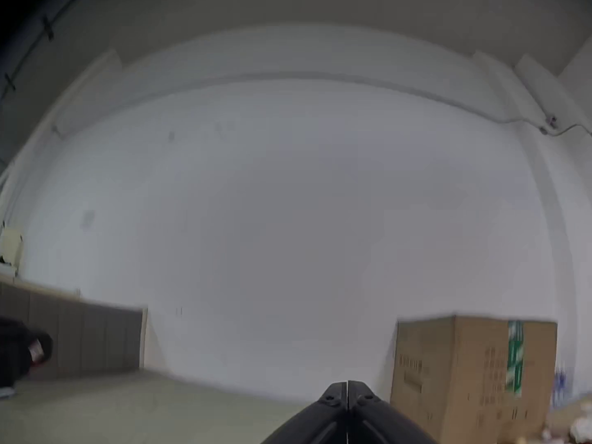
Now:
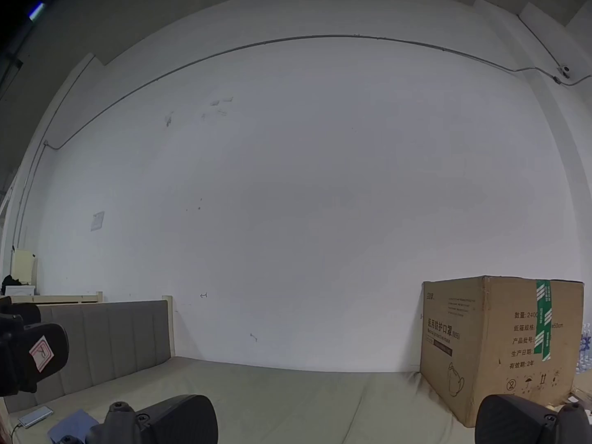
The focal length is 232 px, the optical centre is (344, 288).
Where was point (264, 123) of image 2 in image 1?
[261, 150]
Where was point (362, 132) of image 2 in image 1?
[352, 170]
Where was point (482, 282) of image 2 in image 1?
[453, 321]
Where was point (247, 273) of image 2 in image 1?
[224, 295]
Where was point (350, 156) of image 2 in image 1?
[338, 192]
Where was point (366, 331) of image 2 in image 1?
[337, 364]
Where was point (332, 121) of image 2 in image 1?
[325, 157]
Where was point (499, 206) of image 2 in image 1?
[476, 250]
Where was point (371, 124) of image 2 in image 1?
[361, 163]
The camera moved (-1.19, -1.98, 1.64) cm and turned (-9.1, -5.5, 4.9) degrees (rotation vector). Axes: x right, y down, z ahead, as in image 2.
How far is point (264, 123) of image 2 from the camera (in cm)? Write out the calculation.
In image 1: (261, 150)
Lens distortion: too large to triangulate
Depth ≈ 123.6 cm
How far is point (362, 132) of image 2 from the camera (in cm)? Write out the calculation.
In image 1: (352, 170)
Lens distortion: too large to triangulate
Depth ≈ 123.0 cm
